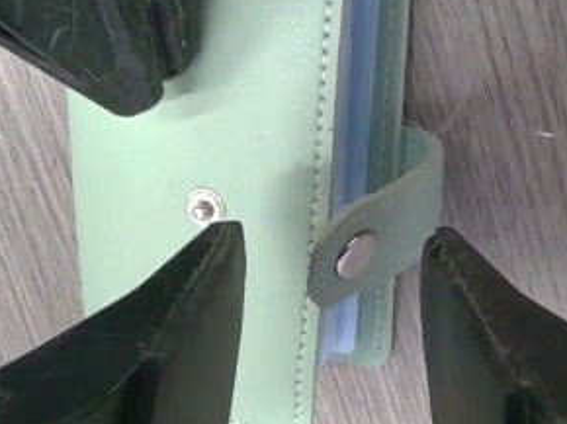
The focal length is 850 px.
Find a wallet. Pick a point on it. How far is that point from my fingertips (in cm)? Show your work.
Where the fingertips would meet: pixel (326, 244), depth ≈ 14.9 cm
Wallet: pixel (270, 149), depth ≈ 16.4 cm
Forward = object depth - fingertip depth = 16.4 - 14.9 = 1.5 cm
Right of the fingertips ≈ -1.1 cm
Down from the fingertips ≈ -1.6 cm
Total distance = √(forward² + right² + down²) = √(1.5² + (-1.1)² + (-1.6)²) = 2.5 cm
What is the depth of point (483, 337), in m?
0.092
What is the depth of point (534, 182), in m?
0.182
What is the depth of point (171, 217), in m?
0.176
